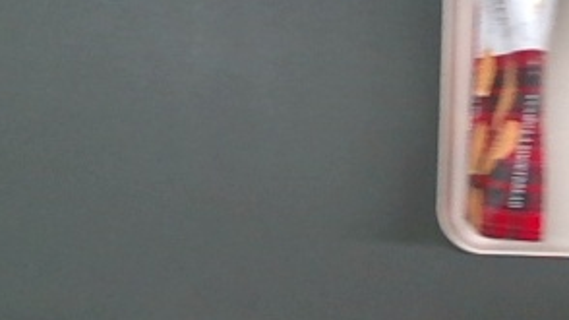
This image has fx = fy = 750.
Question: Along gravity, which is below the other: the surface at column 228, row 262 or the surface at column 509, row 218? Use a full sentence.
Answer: Of the surface at column 228, row 262 and the surface at column 509, row 218, the surface at column 228, row 262 is lower.

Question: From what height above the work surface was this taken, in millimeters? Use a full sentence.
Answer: The camera is 576 mm above the work surface.

